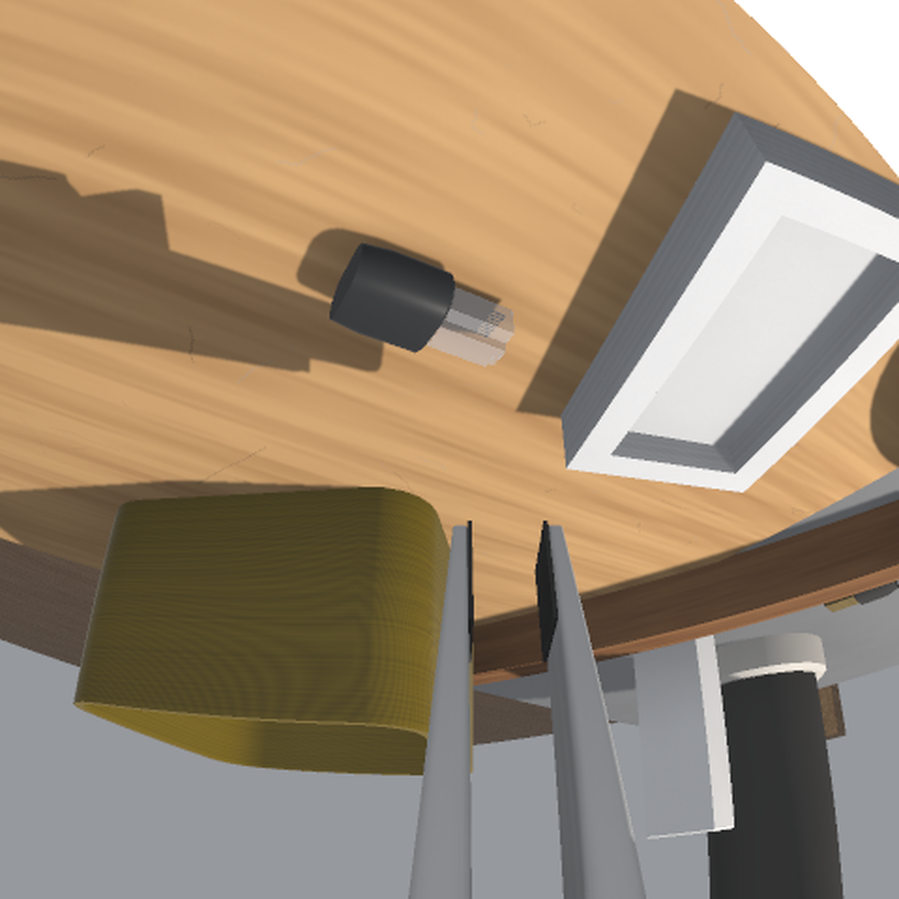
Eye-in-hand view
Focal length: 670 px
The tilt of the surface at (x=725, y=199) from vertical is 0 deg.
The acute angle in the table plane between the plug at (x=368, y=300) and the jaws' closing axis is 28 deg.
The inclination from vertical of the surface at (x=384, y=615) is 0 deg.
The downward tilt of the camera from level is 34 deg.
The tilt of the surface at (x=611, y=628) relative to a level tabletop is 90 deg.
